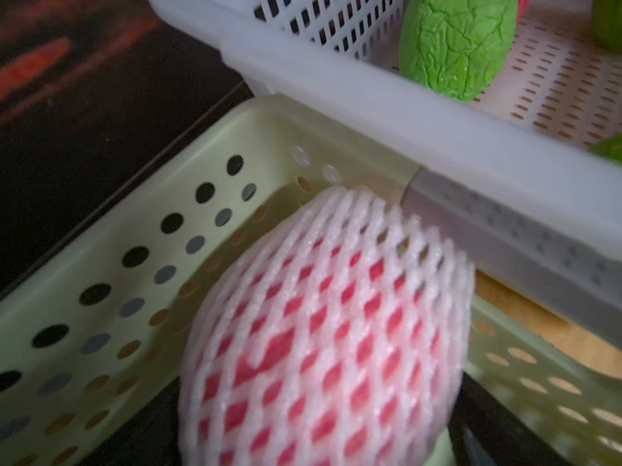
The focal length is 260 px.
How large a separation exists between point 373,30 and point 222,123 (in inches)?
6.07

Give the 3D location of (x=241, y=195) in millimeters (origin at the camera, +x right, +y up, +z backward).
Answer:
(-26, 13, -101)

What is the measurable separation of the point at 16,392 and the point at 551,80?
1.084 ft

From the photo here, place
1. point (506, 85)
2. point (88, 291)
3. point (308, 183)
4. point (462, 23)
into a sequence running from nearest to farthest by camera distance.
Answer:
1. point (88, 291)
2. point (308, 183)
3. point (462, 23)
4. point (506, 85)

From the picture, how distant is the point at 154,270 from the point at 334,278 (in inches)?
2.44

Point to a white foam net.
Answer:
(323,342)

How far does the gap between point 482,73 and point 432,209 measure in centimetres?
13.1

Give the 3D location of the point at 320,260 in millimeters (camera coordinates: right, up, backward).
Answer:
(3, -7, -74)

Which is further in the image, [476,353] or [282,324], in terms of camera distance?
[476,353]

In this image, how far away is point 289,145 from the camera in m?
0.100

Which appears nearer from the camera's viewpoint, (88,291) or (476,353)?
(88,291)

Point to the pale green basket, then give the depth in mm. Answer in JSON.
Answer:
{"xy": [96, 282], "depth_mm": 79}

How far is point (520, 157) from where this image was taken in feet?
0.162

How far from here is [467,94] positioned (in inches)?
6.52

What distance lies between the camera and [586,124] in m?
0.177

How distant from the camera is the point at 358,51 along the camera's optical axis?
0.177 m

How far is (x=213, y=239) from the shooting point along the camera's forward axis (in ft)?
0.331

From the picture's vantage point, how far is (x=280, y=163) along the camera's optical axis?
0.348 ft

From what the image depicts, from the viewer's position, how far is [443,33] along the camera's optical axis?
5.93 inches
